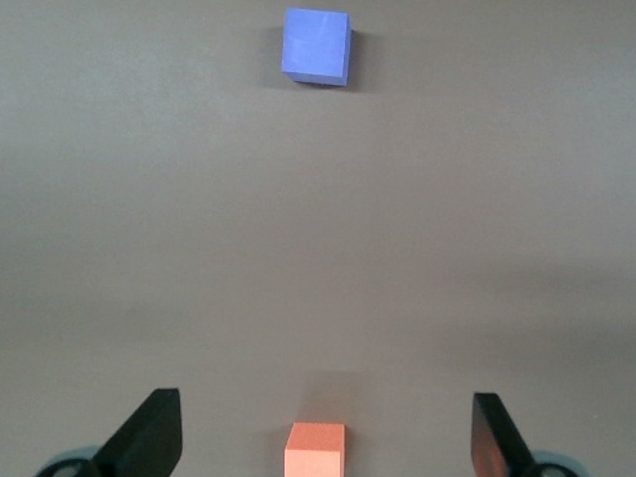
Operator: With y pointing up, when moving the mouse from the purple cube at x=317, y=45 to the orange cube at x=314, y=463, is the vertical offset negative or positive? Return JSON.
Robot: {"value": "negative"}
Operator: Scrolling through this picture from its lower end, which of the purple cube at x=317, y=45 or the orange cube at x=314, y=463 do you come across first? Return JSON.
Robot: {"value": "the orange cube"}
